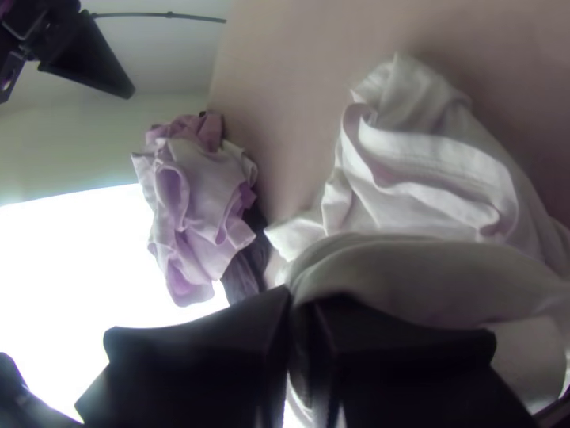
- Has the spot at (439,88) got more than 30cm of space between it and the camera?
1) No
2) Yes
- 1
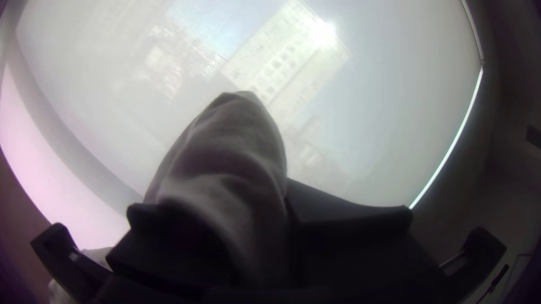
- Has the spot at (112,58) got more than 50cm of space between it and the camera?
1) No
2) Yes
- 1
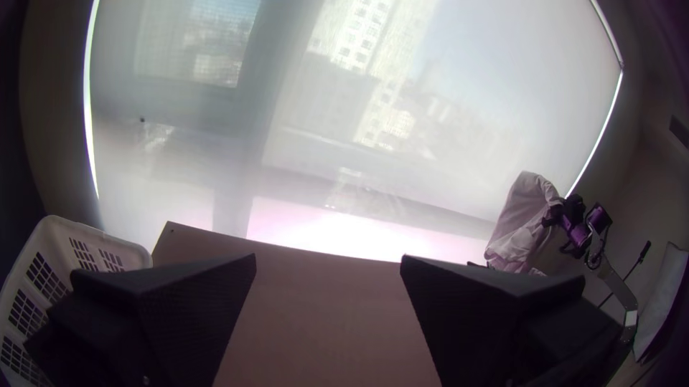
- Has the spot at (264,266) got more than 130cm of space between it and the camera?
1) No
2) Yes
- 1
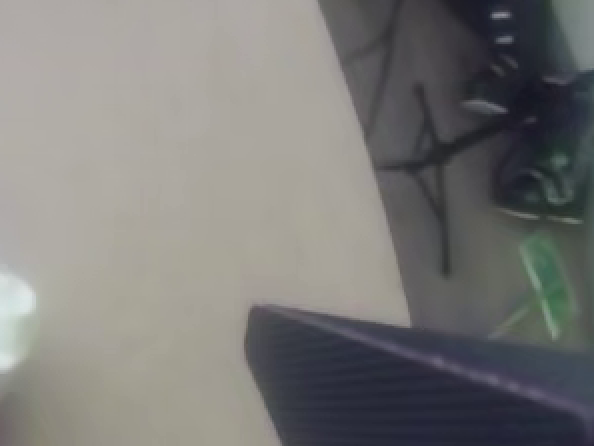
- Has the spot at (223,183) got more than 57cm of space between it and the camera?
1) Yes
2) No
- 2
